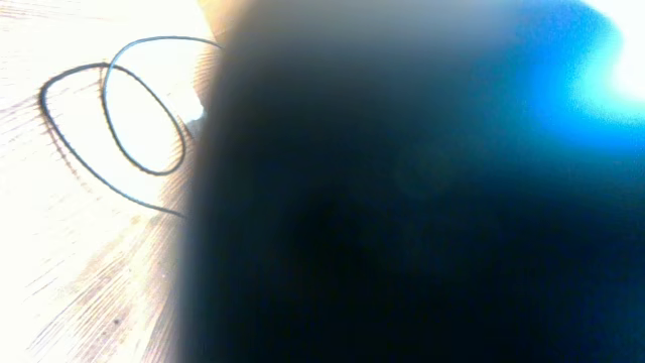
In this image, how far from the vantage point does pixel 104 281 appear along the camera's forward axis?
356 mm

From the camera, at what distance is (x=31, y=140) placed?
0.332 metres

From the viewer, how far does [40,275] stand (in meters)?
0.300

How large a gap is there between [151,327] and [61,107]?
0.921ft

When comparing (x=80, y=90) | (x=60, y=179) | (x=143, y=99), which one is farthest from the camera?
(x=143, y=99)

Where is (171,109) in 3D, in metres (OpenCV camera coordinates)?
(-0.269, -0.130, 0.579)

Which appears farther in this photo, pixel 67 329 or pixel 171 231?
pixel 171 231

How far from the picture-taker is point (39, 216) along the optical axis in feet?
1.037

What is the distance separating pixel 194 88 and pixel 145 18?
0.146m

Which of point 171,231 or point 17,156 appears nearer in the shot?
point 17,156

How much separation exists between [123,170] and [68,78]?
0.417ft

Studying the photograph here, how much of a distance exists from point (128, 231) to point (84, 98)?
17.8cm

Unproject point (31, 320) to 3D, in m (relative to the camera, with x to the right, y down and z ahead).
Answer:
(-0.255, 0.120, 0.284)

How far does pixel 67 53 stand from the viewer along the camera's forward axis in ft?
1.337

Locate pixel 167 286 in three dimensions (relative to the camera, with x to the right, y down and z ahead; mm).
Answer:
(-210, 141, 440)

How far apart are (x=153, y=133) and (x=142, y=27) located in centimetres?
21.6

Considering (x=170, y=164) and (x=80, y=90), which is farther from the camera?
(x=170, y=164)

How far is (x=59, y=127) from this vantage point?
366 mm

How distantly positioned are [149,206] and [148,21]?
371 millimetres

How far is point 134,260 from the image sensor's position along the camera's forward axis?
403 mm

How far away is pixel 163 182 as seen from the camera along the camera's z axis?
0.500 m

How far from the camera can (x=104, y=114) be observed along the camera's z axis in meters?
0.433

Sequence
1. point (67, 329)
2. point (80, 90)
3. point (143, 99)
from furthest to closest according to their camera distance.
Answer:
point (143, 99), point (80, 90), point (67, 329)
